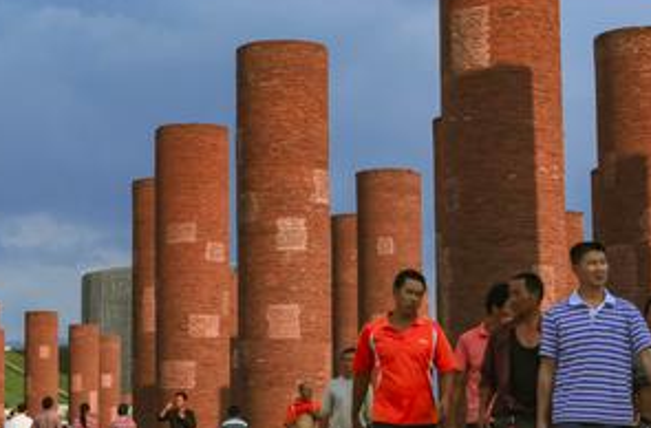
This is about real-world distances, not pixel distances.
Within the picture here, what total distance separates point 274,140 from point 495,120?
7990 millimetres

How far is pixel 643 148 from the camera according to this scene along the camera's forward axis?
30.7m

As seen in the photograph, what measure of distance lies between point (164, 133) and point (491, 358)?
2545 cm

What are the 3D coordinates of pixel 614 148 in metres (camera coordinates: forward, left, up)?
(30.99, -5.25, 1.19)

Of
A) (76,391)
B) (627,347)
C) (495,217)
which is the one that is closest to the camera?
(627,347)

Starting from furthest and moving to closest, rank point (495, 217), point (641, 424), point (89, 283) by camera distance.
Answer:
point (89, 283) > point (495, 217) > point (641, 424)

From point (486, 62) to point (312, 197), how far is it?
322 inches

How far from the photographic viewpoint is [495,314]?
436 inches

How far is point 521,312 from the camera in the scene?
391 inches

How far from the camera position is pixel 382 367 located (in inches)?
373

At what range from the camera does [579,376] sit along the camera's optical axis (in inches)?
337

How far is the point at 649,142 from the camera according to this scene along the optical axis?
30.6 metres

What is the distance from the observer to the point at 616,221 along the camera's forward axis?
102 ft

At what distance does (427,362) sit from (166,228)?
995 inches

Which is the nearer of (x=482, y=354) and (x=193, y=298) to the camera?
(x=482, y=354)

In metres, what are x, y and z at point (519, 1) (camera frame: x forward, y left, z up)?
(22.12, -2.53, 2.78)

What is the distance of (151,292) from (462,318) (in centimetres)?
2199

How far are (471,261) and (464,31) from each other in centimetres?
302

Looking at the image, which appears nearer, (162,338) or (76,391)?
(162,338)

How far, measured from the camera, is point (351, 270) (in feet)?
158

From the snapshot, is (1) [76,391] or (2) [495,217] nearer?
(2) [495,217]

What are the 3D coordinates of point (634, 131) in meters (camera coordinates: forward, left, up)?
(30.61, -5.53, 1.49)

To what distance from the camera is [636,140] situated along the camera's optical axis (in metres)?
30.6
